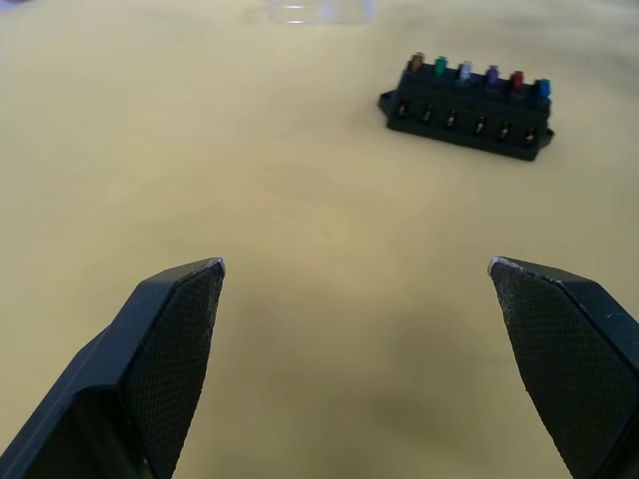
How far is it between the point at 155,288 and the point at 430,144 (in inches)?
8.26

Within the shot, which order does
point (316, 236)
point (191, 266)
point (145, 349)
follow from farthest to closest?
1. point (316, 236)
2. point (191, 266)
3. point (145, 349)

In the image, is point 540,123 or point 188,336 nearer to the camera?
point 188,336

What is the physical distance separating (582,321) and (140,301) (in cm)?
7.7

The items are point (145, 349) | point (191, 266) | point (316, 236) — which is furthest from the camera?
point (316, 236)

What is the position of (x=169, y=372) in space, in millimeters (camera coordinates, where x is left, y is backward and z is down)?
(26, -68, 23)

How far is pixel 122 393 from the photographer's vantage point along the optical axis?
0.056 m

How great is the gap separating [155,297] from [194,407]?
0.026 metres

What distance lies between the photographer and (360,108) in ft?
0.869

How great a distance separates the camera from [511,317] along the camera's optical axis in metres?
0.093

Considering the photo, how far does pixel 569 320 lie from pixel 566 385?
12 mm

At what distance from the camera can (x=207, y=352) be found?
90 mm

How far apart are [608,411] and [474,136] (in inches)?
7.88

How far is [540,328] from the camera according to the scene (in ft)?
0.261

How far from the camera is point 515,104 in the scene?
22.4 cm

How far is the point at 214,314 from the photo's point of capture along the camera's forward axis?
9.7 centimetres

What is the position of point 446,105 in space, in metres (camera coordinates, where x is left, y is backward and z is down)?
(-0.075, -0.230, -0.080)

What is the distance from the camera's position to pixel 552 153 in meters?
0.245

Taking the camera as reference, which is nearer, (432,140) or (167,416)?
(167,416)

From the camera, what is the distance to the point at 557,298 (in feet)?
0.242

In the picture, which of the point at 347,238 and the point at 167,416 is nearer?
the point at 167,416

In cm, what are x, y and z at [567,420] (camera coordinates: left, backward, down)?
(-4.5, -7.1, 3.3)
